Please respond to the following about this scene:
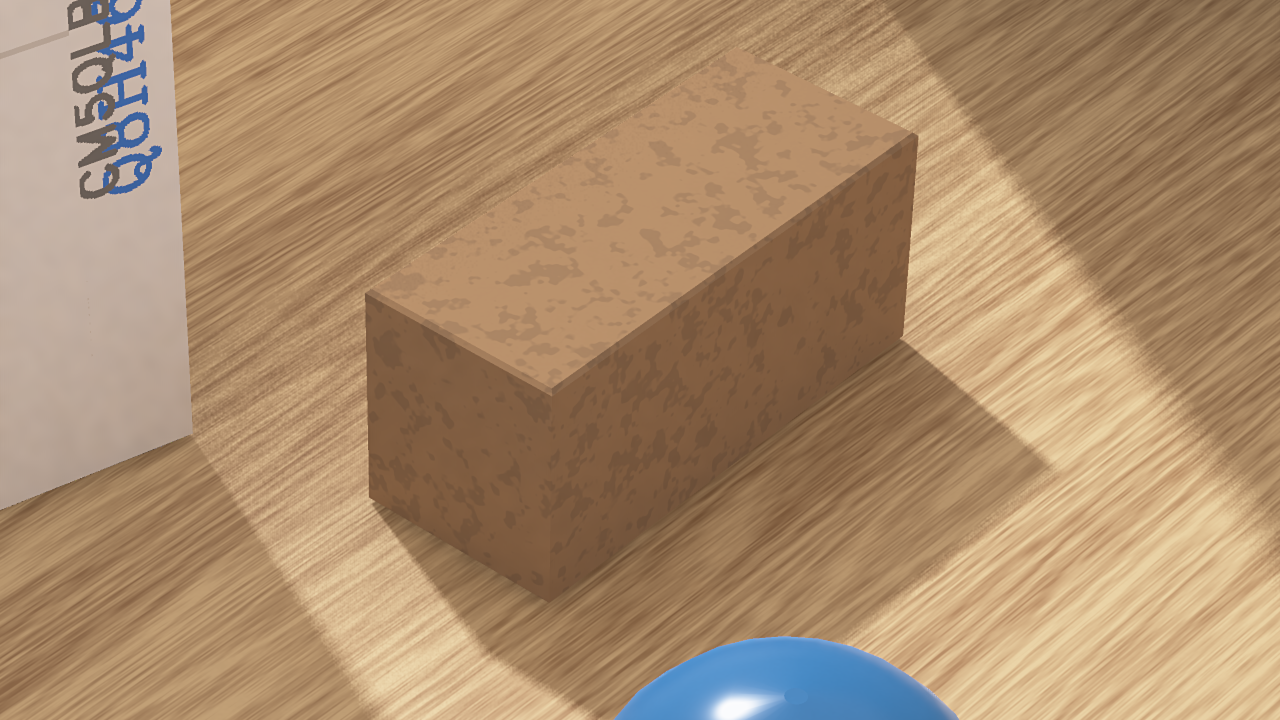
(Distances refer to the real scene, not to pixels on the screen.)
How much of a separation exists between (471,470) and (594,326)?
3.4 cm

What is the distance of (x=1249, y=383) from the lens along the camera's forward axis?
0.79 meters

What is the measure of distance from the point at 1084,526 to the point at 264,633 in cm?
14.5

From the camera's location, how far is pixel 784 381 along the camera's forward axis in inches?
30.28

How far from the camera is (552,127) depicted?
84.9 centimetres

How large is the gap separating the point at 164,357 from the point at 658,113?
9.8cm

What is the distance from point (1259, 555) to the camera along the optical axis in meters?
0.75

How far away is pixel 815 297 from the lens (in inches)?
30.12

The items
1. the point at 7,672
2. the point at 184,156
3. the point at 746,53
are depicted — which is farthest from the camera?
the point at 184,156

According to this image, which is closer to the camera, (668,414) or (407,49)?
(668,414)

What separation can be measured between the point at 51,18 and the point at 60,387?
7.5 centimetres

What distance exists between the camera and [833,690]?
62.5 cm

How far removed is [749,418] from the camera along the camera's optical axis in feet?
2.51

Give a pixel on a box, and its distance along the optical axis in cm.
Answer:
(637,320), 72.4 cm

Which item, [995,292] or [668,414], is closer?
[668,414]

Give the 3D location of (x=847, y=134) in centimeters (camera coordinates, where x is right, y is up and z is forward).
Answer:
(3.7, 4.0, 76.8)

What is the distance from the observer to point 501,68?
0.86 m

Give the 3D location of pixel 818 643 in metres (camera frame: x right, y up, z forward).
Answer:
(0.026, -0.042, 0.639)
